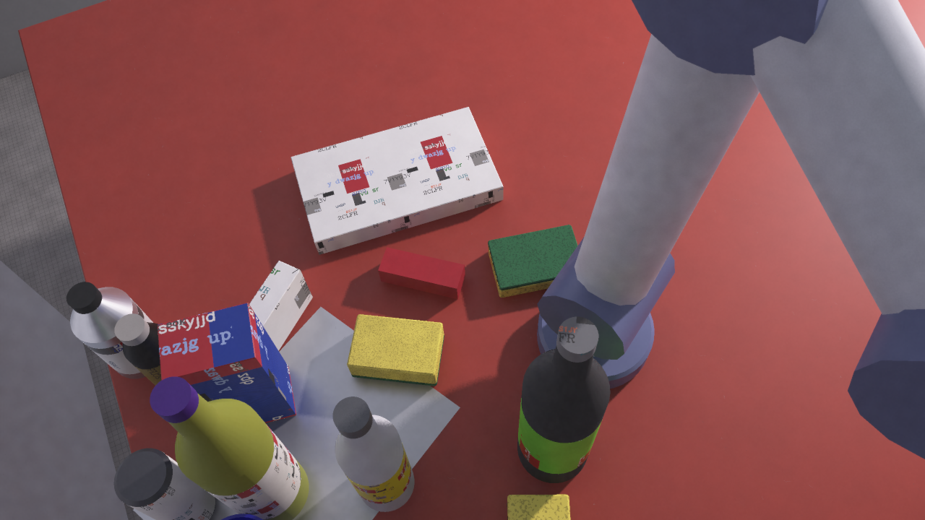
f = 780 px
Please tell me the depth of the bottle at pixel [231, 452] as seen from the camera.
about 63.8 centimetres

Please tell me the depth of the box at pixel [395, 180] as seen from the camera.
about 98.4 centimetres

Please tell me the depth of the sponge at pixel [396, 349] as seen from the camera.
about 86.7 centimetres

